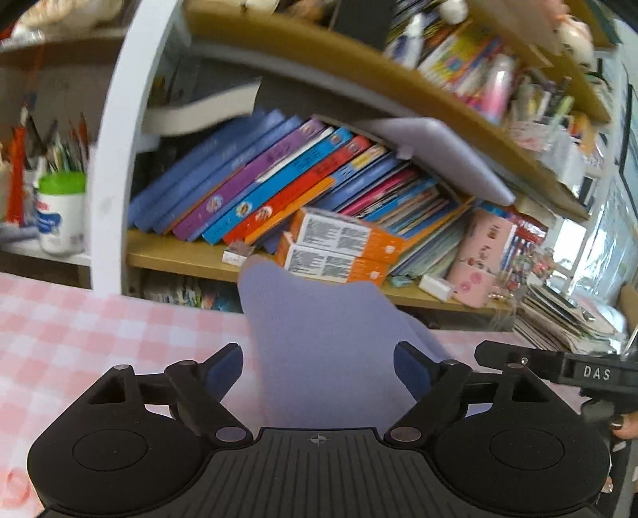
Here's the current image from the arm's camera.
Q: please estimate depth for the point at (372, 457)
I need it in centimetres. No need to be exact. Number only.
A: 5
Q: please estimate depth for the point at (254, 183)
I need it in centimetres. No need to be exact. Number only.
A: 36
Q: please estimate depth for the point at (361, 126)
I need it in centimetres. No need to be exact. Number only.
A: 41
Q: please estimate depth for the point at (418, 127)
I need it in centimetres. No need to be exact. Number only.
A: 30
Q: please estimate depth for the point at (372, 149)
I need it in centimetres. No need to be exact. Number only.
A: 40
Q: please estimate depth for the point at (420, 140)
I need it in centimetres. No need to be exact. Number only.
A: 32
